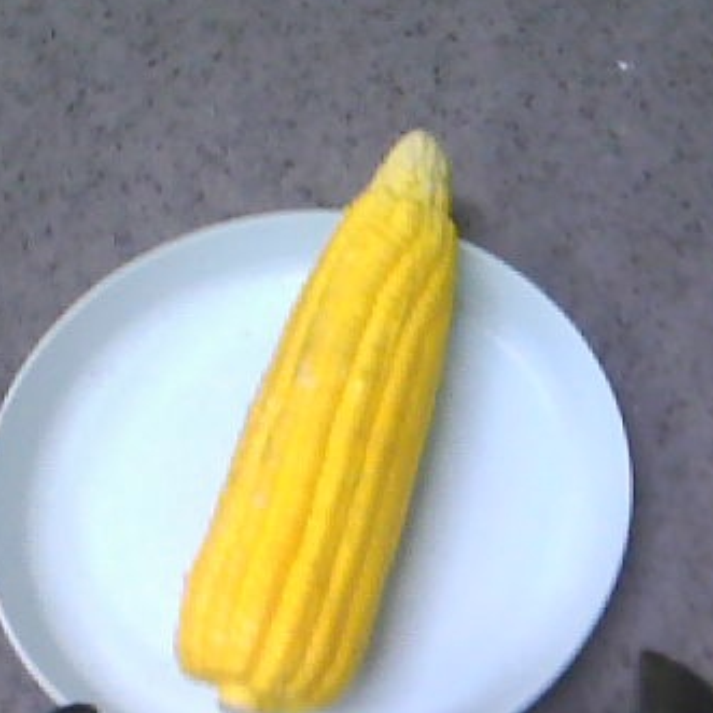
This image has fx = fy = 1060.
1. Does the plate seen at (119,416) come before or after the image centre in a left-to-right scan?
before
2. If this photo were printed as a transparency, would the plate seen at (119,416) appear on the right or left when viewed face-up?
left
